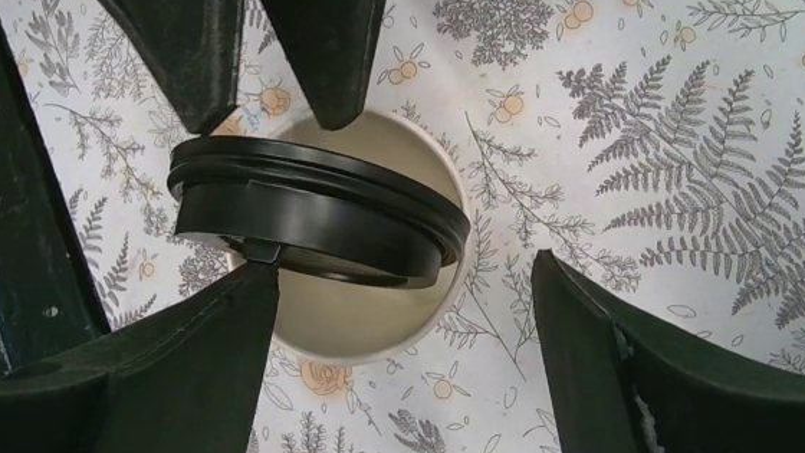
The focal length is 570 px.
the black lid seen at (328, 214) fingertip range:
0.03 metres
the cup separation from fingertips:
0.06 metres
